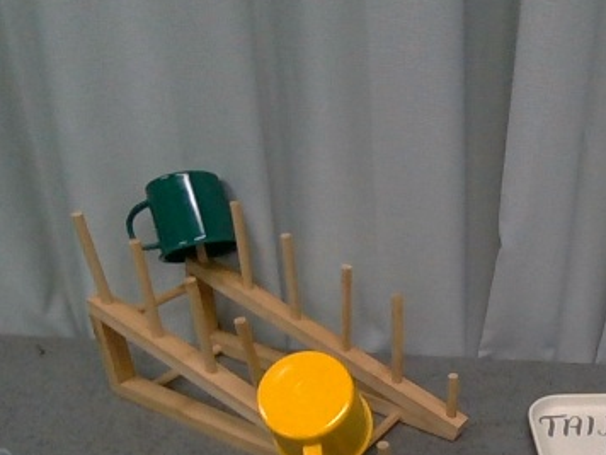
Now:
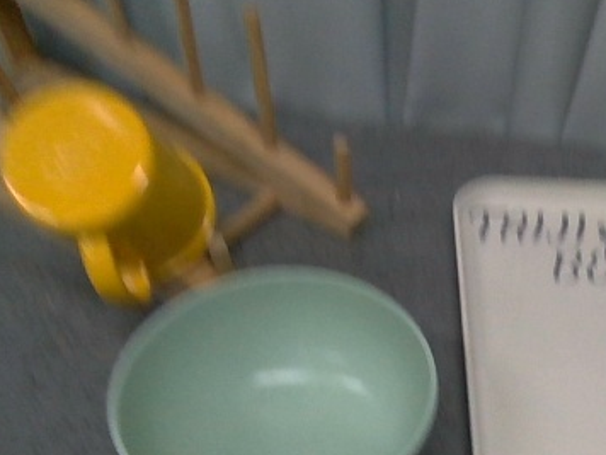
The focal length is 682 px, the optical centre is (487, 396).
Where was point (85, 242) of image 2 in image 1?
[308, 447]
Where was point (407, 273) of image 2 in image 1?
out of view
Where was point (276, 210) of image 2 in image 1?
[398, 424]
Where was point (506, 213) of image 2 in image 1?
[566, 418]
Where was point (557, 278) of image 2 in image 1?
out of view
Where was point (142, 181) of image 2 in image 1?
[346, 406]
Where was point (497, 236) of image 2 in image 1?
[562, 434]
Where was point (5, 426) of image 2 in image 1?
out of view
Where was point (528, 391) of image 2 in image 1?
out of view
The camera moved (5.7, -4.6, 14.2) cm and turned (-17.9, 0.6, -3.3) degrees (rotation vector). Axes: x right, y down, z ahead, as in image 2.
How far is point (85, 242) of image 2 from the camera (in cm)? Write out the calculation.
In image 1: (308, 447)
Lens distortion: small
Corrected for the turn = (308, 447) rotated by (17.9, -0.6, 3.3) degrees = (299, 220)
Shift in x = 299 - 85 = 214 px
Pixels from centre = 299 - 487 = -188 px
Depth = (focal length * move right - pixels from centre * move ahead) / shift = (682 * 5.7 - (-188) * 14.2) / 214 = (3887.4 - (-2669.6)) / 214 = 6557 / 214 = 30.6 cm
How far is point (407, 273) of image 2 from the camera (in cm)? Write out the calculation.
In image 1: out of view, so can't triangulate
Depth by eye ~ 42.2 cm
